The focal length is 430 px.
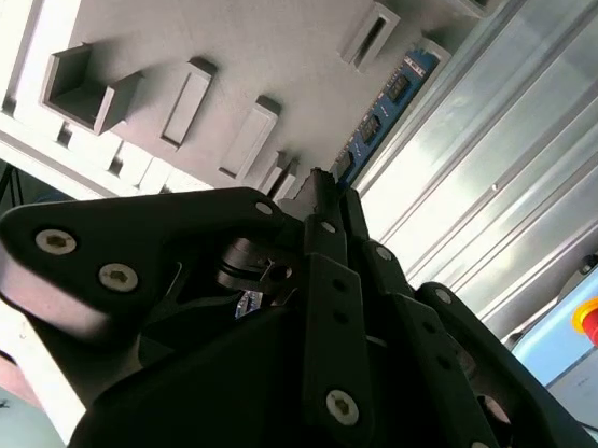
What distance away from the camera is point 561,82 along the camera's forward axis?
267 mm

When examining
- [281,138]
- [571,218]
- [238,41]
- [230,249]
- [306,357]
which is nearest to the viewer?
[306,357]

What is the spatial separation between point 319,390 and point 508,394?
2.28 inches

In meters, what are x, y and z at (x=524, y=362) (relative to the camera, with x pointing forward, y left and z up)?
(0.333, -0.178, -0.110)

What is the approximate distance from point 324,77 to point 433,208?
0.409 feet

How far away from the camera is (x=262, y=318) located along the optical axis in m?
0.086

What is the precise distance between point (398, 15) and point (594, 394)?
0.354 m

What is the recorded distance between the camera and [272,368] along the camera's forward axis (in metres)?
0.075

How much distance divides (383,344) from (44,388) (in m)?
0.067

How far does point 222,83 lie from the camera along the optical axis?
0.272m

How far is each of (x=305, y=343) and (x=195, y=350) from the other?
19mm

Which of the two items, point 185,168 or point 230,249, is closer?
point 230,249

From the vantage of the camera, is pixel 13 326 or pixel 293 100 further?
pixel 293 100

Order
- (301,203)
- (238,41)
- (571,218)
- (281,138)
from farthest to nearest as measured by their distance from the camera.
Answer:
1. (571,218)
2. (281,138)
3. (238,41)
4. (301,203)

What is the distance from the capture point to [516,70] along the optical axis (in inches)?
10.45

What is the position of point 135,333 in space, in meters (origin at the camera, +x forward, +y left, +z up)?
(0.074, 0.029, -0.019)

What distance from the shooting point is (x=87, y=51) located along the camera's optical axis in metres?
0.262

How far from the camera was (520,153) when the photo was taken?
11.46 inches

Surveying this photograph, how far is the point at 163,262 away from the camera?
87 millimetres

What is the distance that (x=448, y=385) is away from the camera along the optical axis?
0.080m

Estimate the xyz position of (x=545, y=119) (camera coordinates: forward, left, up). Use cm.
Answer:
(27.9, -16.2, 6.9)

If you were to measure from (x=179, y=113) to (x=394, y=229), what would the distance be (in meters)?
0.175
